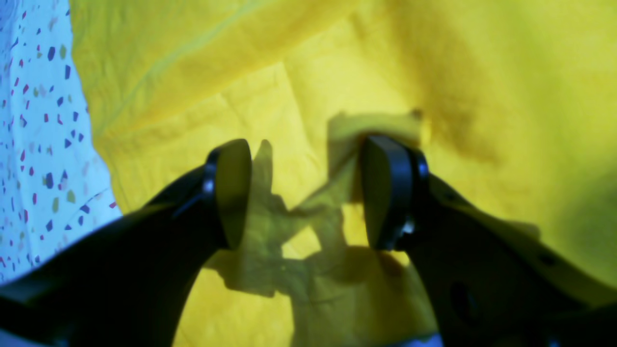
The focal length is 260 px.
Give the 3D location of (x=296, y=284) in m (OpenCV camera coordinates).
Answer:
(-0.008, 0.048, 0.116)

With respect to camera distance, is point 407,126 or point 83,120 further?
point 83,120

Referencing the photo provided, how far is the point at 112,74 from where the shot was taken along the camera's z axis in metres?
0.15

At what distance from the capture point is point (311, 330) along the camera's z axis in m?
0.11

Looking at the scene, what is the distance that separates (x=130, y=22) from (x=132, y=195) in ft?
0.31

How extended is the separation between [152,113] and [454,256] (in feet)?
0.49

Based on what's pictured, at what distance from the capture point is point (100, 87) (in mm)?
152

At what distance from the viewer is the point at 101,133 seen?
15.2 cm

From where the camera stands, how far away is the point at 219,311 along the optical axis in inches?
5.07

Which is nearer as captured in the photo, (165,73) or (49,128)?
(165,73)

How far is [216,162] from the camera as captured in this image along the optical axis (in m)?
0.08

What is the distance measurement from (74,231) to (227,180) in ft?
0.54

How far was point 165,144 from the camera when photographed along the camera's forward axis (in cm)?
13.9

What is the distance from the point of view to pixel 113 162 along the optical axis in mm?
152

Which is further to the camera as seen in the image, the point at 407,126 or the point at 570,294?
the point at 407,126

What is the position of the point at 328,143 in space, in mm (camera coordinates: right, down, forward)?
(7, -14, 111)

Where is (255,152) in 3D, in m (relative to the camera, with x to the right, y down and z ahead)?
(-0.027, -0.011, 0.121)

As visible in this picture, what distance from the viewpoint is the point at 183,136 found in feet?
0.44

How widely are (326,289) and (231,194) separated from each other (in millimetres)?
57

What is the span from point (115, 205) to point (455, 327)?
0.597 ft

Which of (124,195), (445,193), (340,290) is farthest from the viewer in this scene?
(124,195)

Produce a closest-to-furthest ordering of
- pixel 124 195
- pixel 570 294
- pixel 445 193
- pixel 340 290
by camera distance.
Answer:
1. pixel 570 294
2. pixel 445 193
3. pixel 340 290
4. pixel 124 195

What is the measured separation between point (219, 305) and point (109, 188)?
0.328 ft
